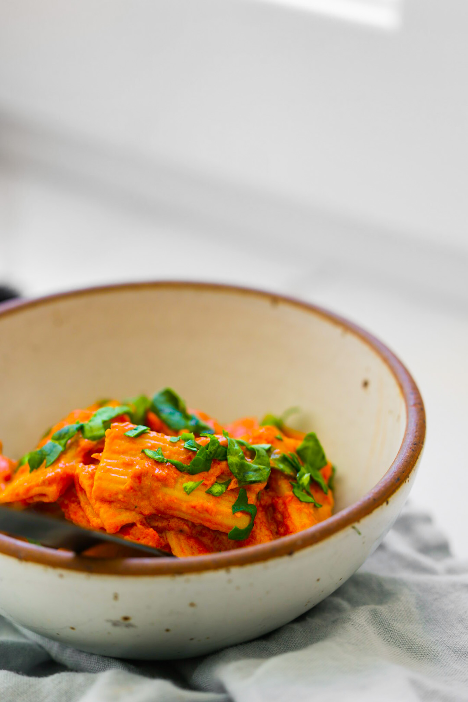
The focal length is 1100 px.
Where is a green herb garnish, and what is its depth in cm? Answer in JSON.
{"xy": [177, 413], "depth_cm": 40.9}
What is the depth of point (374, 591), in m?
0.39
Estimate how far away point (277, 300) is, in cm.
45.8
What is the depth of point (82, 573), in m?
0.32
